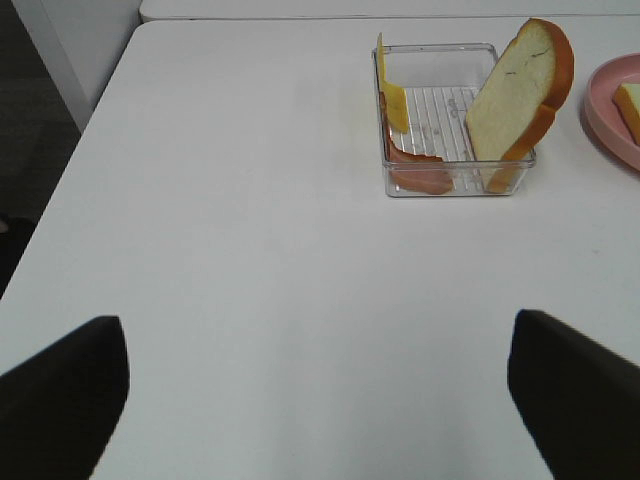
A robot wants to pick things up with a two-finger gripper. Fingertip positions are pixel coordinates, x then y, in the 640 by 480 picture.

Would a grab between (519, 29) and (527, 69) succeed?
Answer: No

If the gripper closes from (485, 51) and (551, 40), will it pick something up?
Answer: Yes

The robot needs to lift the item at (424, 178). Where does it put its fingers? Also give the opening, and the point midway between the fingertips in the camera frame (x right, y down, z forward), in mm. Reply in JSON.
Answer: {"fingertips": [[353, 130], [408, 132]], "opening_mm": 57, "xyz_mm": [65, -90, 509]}

